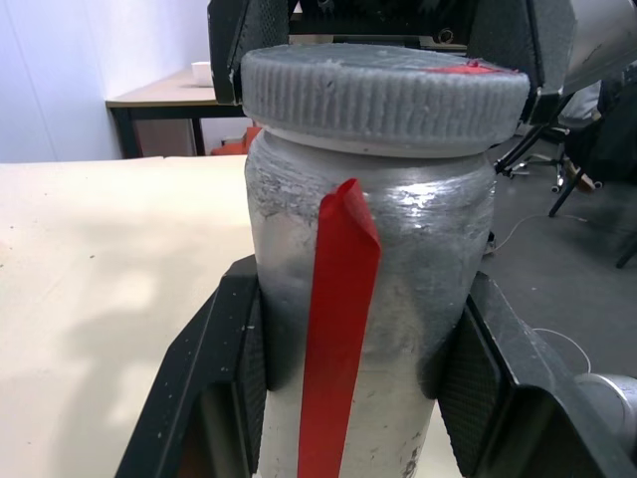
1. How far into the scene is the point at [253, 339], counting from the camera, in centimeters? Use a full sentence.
The distance between the lens and the point at [253, 339] is 6.8 centimeters.
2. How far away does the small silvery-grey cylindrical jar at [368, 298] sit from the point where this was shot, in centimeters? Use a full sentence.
The depth of the small silvery-grey cylindrical jar at [368, 298] is 6.1 centimeters.
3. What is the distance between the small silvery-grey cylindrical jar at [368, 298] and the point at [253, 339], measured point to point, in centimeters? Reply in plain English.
Straight-line distance, the small silvery-grey cylindrical jar at [368, 298] to the point at [253, 339]: 2.2 centimeters.
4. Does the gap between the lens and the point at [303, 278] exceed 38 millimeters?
yes
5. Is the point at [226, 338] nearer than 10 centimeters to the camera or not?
yes
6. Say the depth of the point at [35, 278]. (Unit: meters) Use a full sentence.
The point at [35, 278] is at a depth of 0.383 meters.
